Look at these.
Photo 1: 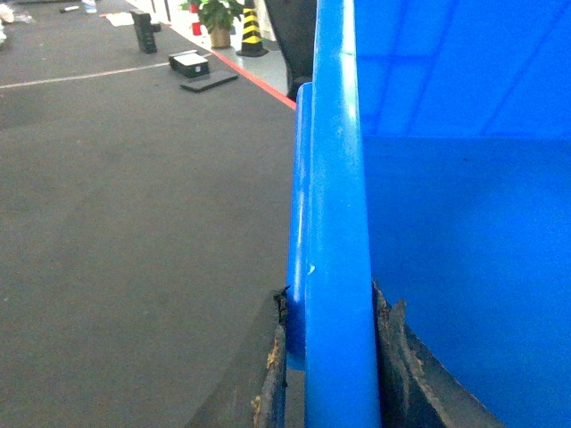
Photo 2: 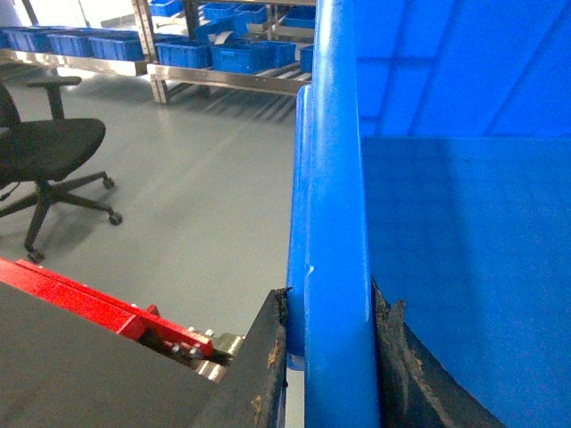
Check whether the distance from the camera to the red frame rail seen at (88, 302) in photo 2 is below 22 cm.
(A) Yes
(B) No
B
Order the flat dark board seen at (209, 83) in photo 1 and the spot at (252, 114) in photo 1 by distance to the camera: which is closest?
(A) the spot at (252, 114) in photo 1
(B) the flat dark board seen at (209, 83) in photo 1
A
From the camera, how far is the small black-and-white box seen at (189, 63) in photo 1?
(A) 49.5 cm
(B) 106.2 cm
B
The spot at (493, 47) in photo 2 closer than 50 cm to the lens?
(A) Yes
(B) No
A
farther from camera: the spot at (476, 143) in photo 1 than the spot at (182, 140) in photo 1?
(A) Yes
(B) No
B
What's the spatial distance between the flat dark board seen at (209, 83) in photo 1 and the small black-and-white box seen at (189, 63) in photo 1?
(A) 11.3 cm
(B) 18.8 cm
A
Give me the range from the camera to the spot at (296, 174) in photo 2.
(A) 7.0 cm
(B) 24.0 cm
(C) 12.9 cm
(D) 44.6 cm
C
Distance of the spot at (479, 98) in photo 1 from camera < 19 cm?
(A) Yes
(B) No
B
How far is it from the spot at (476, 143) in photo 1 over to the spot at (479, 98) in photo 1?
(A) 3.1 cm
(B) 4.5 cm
B
